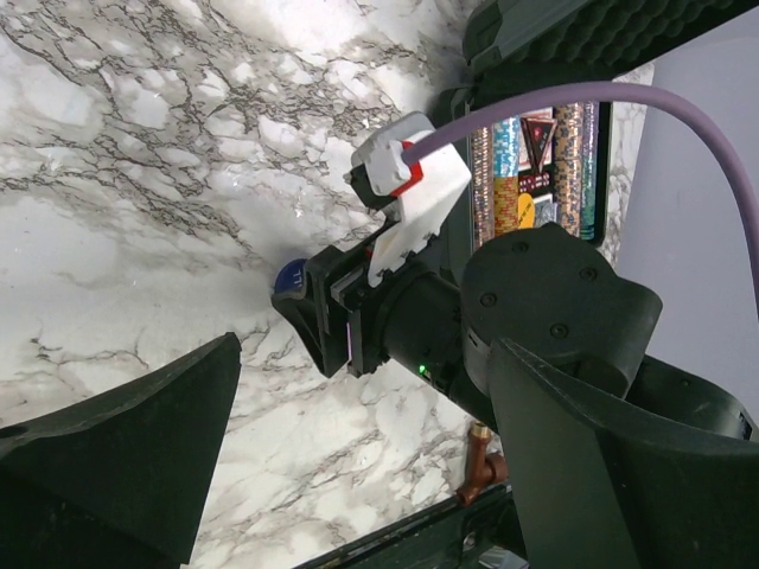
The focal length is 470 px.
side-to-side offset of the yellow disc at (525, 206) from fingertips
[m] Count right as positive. 0.171
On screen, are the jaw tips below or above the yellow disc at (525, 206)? below
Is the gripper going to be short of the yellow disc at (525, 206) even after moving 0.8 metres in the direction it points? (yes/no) no
